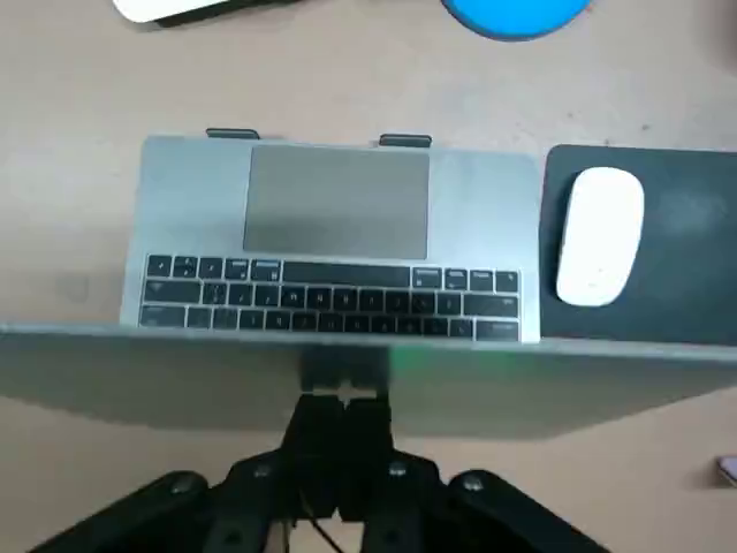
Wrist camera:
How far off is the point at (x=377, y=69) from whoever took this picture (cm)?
It's 35.4 cm away.
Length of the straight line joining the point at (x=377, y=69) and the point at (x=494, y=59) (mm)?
The distance is about 93 mm.
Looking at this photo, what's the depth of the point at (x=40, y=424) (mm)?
It's 419 mm away.
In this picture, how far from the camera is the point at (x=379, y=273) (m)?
It's 0.324 m away.
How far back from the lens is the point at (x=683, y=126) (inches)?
Close to 14.0 in.
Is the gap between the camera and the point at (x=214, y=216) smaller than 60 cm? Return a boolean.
true
